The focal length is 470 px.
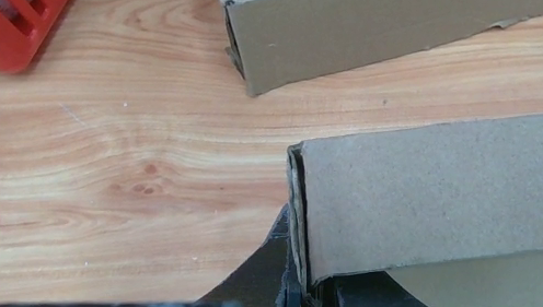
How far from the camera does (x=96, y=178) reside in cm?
24.1

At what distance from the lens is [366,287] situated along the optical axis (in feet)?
0.277

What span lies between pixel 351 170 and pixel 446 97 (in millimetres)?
171

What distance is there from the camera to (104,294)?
0.718ft

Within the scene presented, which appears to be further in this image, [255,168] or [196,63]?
[196,63]

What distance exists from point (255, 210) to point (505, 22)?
168 millimetres

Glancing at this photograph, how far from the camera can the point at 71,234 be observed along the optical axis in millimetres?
231

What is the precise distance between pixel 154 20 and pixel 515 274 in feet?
0.750

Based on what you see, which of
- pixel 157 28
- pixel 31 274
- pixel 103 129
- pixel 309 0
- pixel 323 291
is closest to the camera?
pixel 323 291

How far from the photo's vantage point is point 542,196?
8.1 cm

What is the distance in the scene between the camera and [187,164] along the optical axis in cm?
23.9

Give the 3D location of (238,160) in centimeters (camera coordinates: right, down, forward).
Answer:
(-1.6, 0.3, 23.7)

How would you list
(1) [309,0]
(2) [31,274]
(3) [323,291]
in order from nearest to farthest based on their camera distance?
1. (3) [323,291]
2. (1) [309,0]
3. (2) [31,274]

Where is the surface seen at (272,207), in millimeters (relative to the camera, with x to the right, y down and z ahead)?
(1, 26, 226)

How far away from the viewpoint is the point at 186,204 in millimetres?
231

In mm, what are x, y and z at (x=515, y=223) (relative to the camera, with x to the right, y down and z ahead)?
(43, 12, 80)

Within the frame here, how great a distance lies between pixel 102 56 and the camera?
269 mm

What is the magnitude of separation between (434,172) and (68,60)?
0.238 metres

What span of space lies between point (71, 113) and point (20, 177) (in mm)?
41

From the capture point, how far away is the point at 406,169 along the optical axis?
87 mm

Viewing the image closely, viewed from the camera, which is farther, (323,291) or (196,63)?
(196,63)

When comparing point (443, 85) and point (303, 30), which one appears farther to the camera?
point (443, 85)

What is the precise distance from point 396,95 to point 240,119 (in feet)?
0.269
